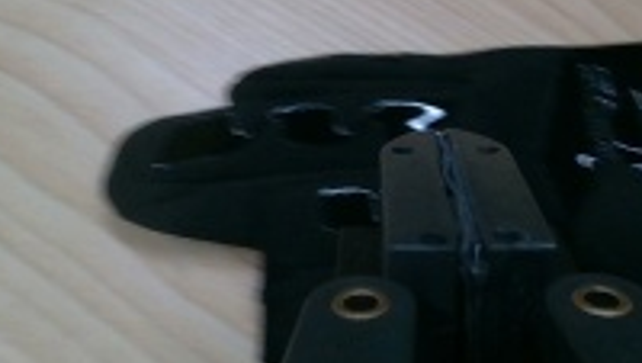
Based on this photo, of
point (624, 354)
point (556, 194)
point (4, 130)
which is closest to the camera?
point (624, 354)

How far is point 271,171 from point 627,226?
0.078 m

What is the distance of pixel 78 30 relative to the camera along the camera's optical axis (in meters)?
0.194

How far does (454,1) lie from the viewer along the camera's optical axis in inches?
7.61

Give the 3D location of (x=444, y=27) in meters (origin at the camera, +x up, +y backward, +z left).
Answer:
(0.043, -0.189, -0.034)

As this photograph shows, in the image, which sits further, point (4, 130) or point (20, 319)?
point (4, 130)

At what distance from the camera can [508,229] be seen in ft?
0.249

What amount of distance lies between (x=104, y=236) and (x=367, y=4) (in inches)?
3.65

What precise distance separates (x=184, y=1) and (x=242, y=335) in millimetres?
97

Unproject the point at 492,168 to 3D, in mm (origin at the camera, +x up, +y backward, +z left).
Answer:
(2, -90, -23)

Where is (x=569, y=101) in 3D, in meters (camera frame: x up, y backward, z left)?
(0.020, -0.165, -0.061)

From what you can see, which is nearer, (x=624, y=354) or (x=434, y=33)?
(x=624, y=354)

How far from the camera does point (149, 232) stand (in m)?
0.165

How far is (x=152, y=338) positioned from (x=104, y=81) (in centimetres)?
7.0

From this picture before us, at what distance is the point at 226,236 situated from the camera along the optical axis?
6.21 inches

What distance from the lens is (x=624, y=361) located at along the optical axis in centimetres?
5.9

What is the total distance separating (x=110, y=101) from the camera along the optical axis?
7.19 inches

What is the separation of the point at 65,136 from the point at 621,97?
13.8cm

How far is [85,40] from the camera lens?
192mm

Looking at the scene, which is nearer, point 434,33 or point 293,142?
point 293,142

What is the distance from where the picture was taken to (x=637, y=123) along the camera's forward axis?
16.3 centimetres

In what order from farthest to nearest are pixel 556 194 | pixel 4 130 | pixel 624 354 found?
pixel 4 130, pixel 556 194, pixel 624 354
